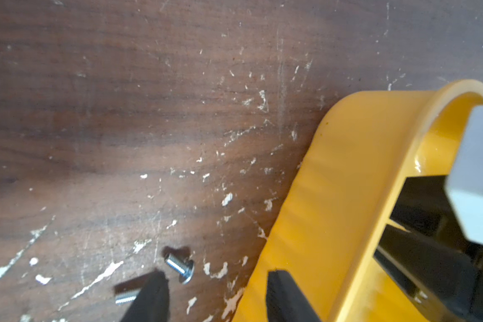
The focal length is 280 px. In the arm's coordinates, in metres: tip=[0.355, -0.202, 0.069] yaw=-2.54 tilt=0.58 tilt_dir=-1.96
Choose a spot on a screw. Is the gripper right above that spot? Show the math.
Screw: pixel (184, 268)
Where the gripper would land: (161, 215)
Gap right in the image ≈ 0.010 m
Gap up in the image ≈ -0.028 m
Image right, in the arm's axes = (cos(yaw), sin(yaw)) = (cos(-2.54), sin(-2.54)) = (-0.824, -0.566)
Image up, in the arm's axes = (-sin(yaw), cos(yaw)) = (0.566, -0.824)
Move = gap right × image right + gap up × image up = 0.010 × (-0.824, -0.566) + (-0.028) × (0.566, -0.824) = (-0.024, 0.017) m
Goal = tip + move = (0.355, -0.202) + (-0.024, 0.017) = (0.331, -0.185) m
Length of the move = √((-0.024)² + 0.017²) = 0.029 m
Lined up (within 0.02 m)? 0.029 ≥ 0.02, so no
